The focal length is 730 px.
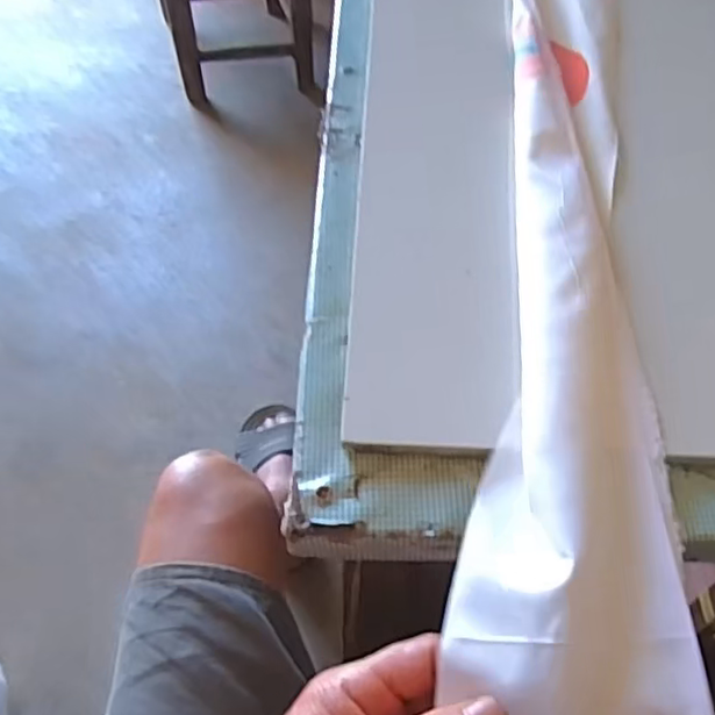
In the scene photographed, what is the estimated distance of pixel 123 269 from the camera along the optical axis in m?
1.31

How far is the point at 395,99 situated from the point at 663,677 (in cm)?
39.6

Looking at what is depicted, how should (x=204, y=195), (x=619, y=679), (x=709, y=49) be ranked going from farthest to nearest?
1. (x=204, y=195)
2. (x=709, y=49)
3. (x=619, y=679)

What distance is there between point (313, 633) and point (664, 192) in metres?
0.64

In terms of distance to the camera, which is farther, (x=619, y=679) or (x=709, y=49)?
(x=709, y=49)

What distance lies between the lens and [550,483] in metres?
0.31

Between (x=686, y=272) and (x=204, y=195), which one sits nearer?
(x=686, y=272)

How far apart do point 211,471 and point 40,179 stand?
1.11 m

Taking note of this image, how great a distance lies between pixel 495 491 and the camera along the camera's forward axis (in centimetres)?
32.8

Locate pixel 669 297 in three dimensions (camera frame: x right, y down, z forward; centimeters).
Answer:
(38.1, -7.0, 85.4)

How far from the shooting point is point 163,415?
3.729 feet

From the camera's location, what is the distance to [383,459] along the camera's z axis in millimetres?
353

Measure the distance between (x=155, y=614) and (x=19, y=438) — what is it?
728mm

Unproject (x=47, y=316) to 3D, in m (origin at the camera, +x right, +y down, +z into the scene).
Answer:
(-0.497, -0.059, 1.244)

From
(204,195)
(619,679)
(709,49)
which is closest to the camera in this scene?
(619,679)

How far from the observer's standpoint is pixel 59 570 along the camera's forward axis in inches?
39.77

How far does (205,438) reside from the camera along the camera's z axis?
1126mm

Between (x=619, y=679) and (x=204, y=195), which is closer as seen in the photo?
(x=619, y=679)

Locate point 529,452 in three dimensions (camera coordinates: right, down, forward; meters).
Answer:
(0.080, 0.045, 0.324)

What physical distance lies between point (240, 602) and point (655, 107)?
2.368ft

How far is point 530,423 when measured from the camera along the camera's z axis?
0.33m

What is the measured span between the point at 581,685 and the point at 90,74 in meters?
1.73

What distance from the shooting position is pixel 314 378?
0.38 meters
